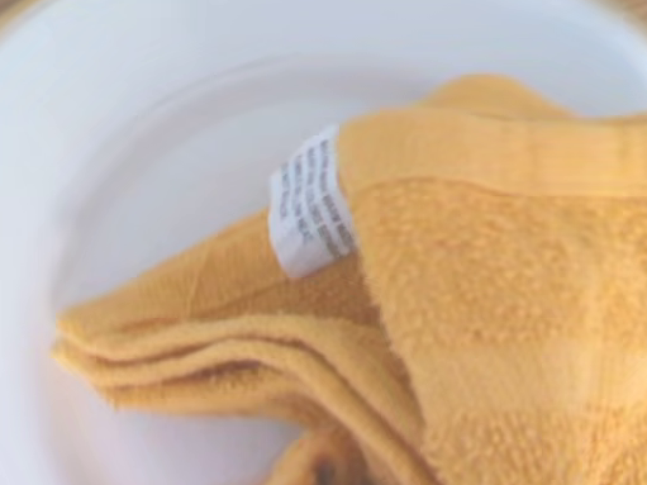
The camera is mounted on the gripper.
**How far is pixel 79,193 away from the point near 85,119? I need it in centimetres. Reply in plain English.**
Approximately 2.1 cm.

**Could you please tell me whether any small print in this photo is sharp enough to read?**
No, the image is blurry, so the small print can't be read clearly.

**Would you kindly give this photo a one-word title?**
Towel

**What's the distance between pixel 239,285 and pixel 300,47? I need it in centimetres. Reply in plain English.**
I get 7.8 cm.

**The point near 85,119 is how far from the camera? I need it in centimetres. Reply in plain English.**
About 21.4 cm from the camera.

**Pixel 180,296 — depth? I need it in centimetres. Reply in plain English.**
The depth is 19.2 cm.

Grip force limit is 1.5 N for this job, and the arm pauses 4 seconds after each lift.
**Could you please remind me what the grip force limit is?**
1.5 N

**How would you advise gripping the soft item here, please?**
Pinch a folded edge gently.

